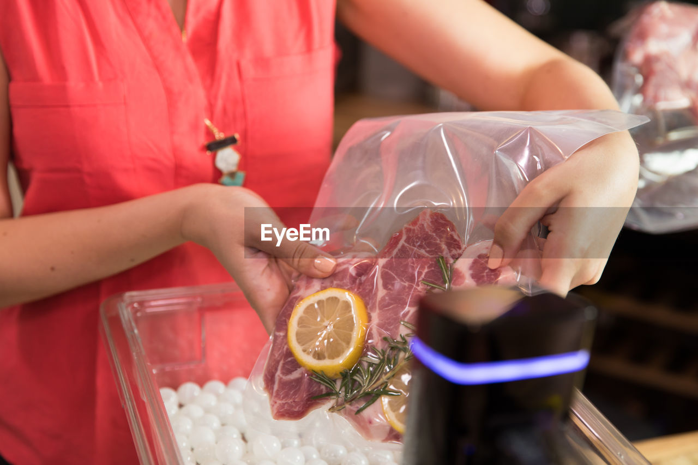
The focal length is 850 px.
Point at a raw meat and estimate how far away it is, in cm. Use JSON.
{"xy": [381, 301], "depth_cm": 56.7}
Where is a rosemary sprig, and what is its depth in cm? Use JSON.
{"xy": [368, 374], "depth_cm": 54.2}
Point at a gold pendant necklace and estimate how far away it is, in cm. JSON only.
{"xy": [226, 156], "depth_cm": 71.0}
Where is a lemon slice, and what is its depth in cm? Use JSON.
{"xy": [328, 331], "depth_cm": 56.0}
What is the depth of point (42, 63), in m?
0.652
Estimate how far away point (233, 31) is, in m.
0.703
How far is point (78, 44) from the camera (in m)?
0.657
